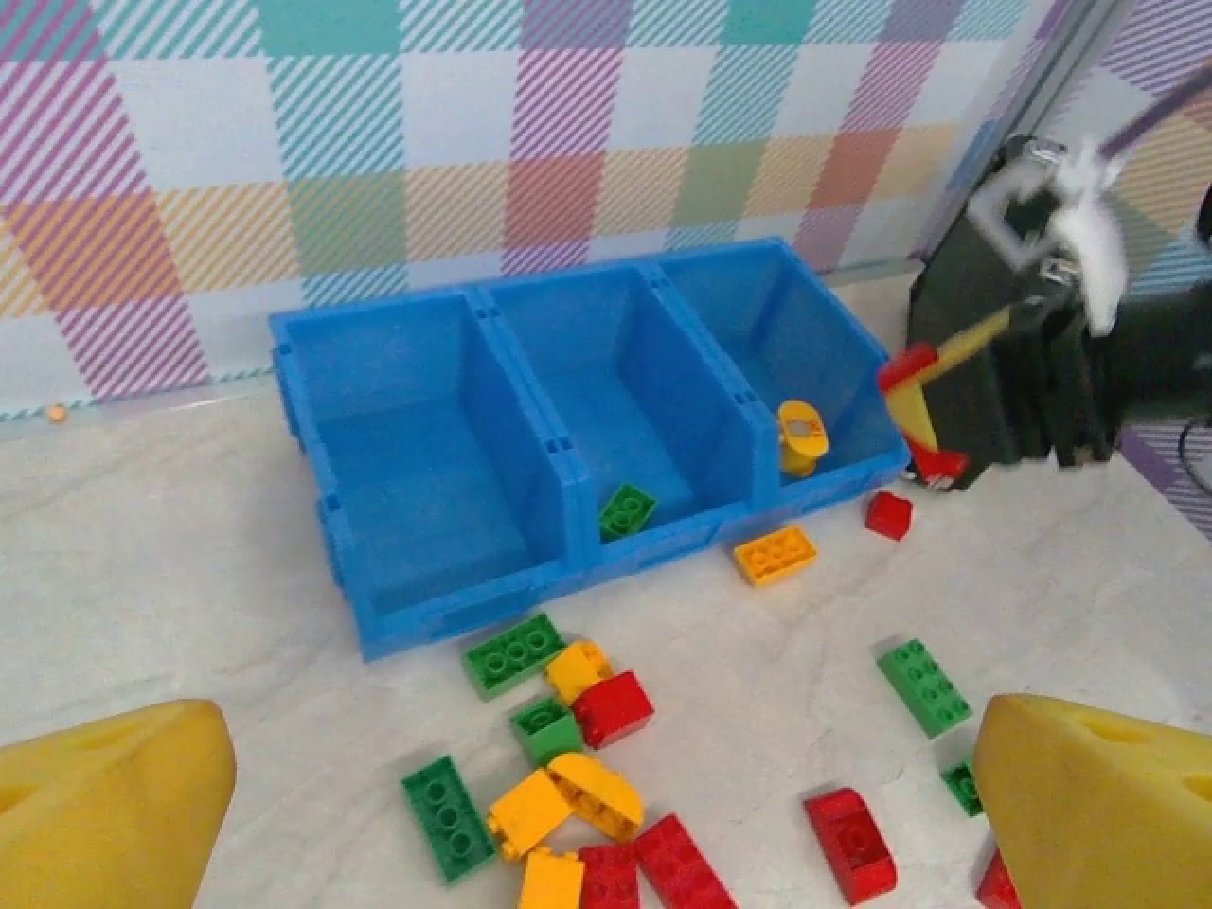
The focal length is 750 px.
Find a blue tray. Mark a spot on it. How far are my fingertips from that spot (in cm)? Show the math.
Where the fingertips would meet: pixel (601, 738), depth ≈ 9.3 cm
Blue tray: pixel (468, 421), depth ≈ 62.9 cm
Forward = object depth - fingertip depth = 62.9 - 9.3 = 53.6 cm
Right of the fingertips ≈ -10.8 cm
Down from the fingertips ≈ -6.5 cm
Distance = sqrt(forward^2 + right^2 + down^2) = sqrt(53.6^2 + (-10.8)^2 + (-6.5)^2) = 55.1 cm
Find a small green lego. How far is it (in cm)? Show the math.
Location: (451, 824)
Edge pixels: (422, 768), (473, 869)
Apparent span = sqrt((473 - 422)^2 + (869 - 768)^2) = 113 px
Actual span ≈ 6.3 cm
Distance from the camera = focal length * actual span / apparent span = 750 * 6.3 / 113 = 41.8 cm
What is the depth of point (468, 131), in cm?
57.1
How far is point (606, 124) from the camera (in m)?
0.620
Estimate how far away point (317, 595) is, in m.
0.518
